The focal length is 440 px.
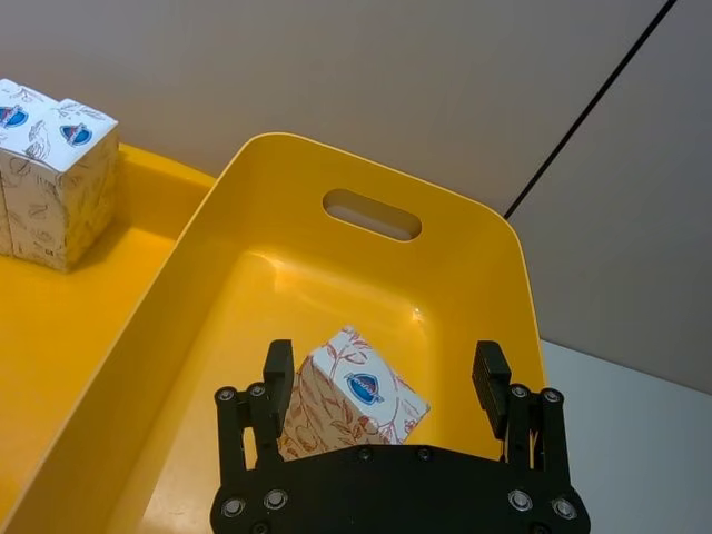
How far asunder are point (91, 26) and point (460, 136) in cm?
24.5

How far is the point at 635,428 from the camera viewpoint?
39.8cm

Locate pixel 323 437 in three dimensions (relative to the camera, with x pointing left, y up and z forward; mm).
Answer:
(19, -90, 231)

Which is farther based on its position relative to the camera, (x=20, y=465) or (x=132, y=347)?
(x=20, y=465)

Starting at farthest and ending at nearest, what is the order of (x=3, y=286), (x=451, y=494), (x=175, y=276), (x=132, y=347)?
(x=3, y=286) > (x=175, y=276) > (x=132, y=347) > (x=451, y=494)

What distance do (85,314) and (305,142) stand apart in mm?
192

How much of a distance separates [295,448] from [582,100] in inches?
10.50

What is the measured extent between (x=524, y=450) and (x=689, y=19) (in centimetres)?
24.0

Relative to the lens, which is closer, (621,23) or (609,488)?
(621,23)

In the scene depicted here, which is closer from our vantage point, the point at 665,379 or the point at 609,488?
the point at 609,488

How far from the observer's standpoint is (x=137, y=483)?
24.4 cm

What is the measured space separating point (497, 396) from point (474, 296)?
20.3cm

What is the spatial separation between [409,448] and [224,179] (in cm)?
19.7

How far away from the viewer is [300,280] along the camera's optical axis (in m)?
0.374

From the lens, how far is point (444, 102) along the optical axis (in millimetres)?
276

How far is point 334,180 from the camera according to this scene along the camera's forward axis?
325 millimetres

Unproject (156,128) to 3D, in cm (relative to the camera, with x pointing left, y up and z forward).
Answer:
(14.8, 10.2, 31.8)

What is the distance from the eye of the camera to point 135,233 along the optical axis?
0.347 m

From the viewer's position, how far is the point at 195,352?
303 millimetres

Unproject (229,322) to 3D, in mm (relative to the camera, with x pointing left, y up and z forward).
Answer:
(97, -42, 330)

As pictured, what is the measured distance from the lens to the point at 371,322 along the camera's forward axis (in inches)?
14.72

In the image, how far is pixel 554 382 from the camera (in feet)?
1.317

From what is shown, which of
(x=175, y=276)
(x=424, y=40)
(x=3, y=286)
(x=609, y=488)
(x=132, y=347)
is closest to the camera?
(x=132, y=347)
